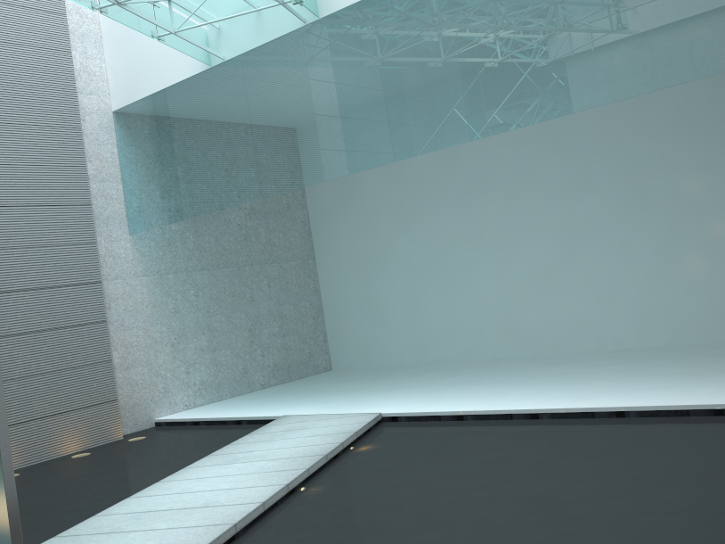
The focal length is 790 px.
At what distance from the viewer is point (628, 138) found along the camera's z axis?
20.7 ft

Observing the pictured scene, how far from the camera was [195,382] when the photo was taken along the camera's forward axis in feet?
23.3

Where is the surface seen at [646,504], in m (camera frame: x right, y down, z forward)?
(0.98, 0.80, 2.75)

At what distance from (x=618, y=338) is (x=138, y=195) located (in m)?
4.16

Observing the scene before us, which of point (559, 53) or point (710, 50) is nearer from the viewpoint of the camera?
point (710, 50)

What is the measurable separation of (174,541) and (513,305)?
464cm

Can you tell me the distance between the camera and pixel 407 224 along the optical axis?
774 centimetres

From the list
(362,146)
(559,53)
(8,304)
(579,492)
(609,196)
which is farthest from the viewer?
(609,196)

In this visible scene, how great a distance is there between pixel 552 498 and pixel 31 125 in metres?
4.82

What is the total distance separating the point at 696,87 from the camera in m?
5.96

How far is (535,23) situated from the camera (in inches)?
169

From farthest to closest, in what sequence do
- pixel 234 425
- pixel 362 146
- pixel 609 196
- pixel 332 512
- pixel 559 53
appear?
pixel 609 196, pixel 234 425, pixel 362 146, pixel 559 53, pixel 332 512

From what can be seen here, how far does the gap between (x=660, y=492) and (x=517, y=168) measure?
175 inches

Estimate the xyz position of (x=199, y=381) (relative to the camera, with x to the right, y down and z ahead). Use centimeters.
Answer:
(-146, 97, 712)

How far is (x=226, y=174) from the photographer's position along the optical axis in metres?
5.93

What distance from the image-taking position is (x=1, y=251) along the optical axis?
5669mm

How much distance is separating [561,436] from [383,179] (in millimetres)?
4346

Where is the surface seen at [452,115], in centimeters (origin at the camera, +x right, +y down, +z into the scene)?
(53, -93, 467)

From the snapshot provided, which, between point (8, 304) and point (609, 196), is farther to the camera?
point (609, 196)

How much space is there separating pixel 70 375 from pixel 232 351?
70.0 inches

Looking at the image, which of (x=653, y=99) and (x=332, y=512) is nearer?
(x=332, y=512)

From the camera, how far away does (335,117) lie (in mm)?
5228

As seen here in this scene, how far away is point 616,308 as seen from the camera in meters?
6.50
